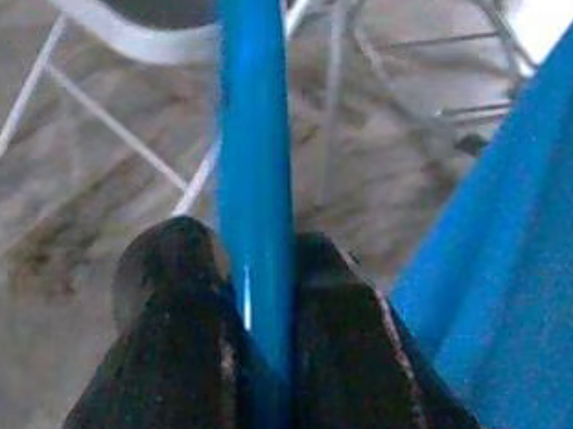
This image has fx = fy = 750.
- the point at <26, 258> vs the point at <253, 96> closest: The point at <253, 96>
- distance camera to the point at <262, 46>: 9.6cm
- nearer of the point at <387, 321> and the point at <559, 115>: The point at <387, 321>
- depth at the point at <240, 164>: 8.9cm
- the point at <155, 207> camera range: 119.3cm
